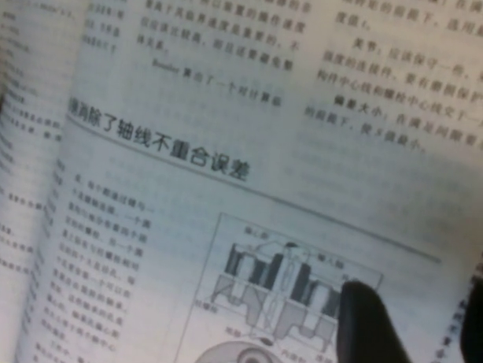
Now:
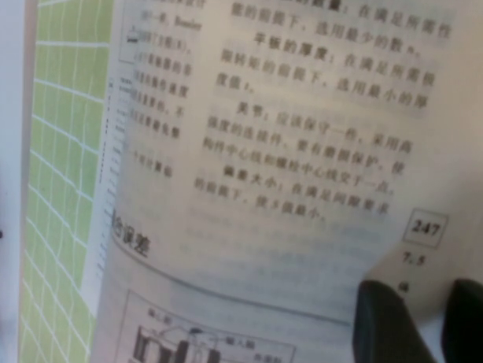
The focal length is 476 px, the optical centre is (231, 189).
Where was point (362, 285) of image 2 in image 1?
on the gripper
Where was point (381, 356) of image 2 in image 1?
on the gripper
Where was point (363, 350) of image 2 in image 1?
on the gripper
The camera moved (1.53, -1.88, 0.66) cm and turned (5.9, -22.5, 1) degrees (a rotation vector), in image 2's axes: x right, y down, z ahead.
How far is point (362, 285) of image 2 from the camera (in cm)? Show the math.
Same point in image 1: it moves with the camera, so can't triangulate
Depth ≈ 11.3 cm
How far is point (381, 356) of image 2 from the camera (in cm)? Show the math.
Same point in image 1: it moves with the camera, so can't triangulate
Depth ≈ 8.5 cm
